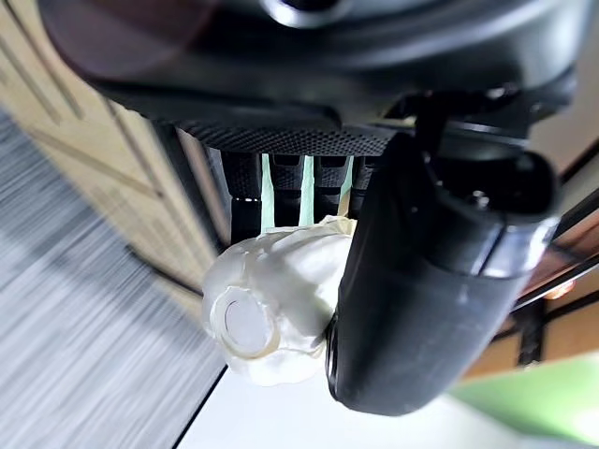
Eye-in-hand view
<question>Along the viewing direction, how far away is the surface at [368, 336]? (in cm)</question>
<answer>6.6 cm.</answer>
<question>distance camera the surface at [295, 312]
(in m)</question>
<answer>Approximately 0.100 m.</answer>
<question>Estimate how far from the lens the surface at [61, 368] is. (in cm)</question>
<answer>99.1 cm, roughly.</answer>
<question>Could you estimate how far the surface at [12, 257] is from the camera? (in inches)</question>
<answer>29.1 in, roughly.</answer>
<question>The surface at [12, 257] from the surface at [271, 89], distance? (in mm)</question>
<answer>Straight line: 1048 mm.</answer>
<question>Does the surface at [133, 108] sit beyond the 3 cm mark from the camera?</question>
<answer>Yes</answer>
